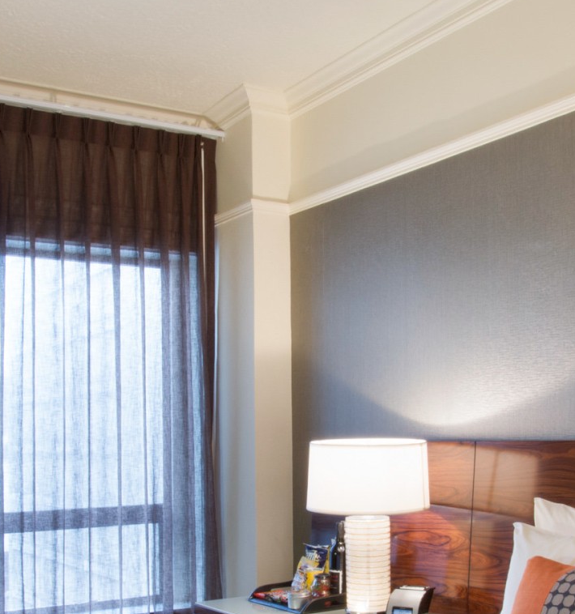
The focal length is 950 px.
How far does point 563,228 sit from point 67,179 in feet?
6.63

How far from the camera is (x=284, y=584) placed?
139 inches

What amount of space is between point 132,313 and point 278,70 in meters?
1.11

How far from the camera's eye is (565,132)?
9.35ft

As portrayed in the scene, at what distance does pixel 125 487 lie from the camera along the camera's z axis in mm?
3799

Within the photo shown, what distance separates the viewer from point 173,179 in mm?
4119

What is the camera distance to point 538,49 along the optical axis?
9.74 ft

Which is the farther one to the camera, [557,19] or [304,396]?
[304,396]

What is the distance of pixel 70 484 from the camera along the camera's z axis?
3678 millimetres

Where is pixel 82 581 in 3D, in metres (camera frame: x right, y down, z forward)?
(-0.82, 1.09, 3.66)

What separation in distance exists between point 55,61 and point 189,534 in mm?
1917

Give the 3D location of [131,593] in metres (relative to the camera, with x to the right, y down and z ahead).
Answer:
(-0.64, 1.18, 3.76)

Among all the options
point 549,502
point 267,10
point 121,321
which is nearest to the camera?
point 549,502

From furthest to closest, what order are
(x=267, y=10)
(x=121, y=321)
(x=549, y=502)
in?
1. (x=121, y=321)
2. (x=267, y=10)
3. (x=549, y=502)

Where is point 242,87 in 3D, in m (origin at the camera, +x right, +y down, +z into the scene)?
(-0.18, -0.86, 3.95)

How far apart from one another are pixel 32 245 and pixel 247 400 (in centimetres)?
105

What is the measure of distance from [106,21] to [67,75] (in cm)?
51

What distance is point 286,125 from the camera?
411 cm

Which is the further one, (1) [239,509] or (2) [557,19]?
(1) [239,509]

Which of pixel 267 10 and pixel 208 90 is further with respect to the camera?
pixel 208 90

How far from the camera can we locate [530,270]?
292 cm

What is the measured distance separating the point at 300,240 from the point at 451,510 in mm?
1408

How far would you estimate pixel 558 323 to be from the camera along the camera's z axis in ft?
9.23
